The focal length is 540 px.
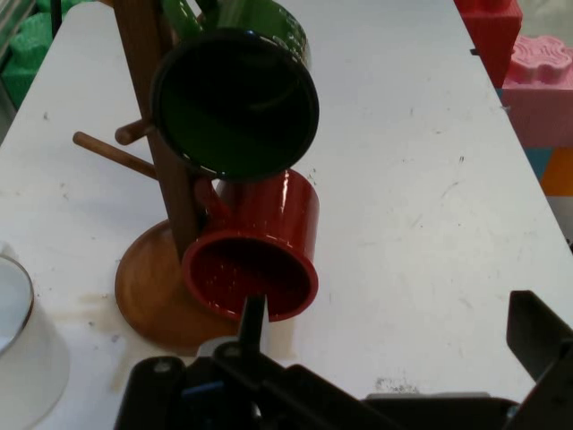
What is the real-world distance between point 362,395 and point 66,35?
665 mm

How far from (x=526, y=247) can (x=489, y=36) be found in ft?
2.076

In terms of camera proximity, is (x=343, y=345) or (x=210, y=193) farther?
(x=343, y=345)

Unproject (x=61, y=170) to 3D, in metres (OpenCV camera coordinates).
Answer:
(-0.246, -0.048, 0.595)

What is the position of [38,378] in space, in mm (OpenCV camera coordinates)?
(-174, 115, 383)

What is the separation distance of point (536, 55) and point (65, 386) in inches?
41.46

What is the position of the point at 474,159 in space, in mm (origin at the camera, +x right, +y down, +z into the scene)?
(205, -61, 597)

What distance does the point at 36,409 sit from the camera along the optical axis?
1.308 ft

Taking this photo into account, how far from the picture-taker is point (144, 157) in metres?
0.608

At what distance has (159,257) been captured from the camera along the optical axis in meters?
0.488

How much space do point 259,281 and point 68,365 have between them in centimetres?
16.5

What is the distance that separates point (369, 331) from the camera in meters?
0.456

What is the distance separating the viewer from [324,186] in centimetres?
57.4

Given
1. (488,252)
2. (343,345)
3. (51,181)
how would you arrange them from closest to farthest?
(343,345)
(488,252)
(51,181)

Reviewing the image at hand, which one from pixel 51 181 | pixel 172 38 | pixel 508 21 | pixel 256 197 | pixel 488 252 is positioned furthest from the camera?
pixel 508 21

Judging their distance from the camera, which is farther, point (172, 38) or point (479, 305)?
point (479, 305)

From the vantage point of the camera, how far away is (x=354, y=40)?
2.530ft

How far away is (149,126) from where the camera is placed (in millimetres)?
303

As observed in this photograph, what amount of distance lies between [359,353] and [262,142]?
0.666 feet

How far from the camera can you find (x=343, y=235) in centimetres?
52.8

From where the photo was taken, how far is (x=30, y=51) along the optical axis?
2.783 feet

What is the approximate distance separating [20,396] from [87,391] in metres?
0.060

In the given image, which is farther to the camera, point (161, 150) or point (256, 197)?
point (256, 197)
